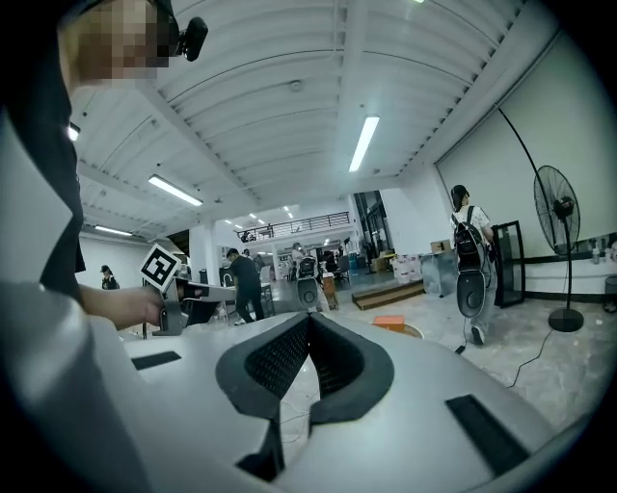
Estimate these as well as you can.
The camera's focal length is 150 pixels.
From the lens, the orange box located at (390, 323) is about 97 cm away.
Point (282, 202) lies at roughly 365 cm from the camera.
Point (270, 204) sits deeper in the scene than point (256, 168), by 121 cm.
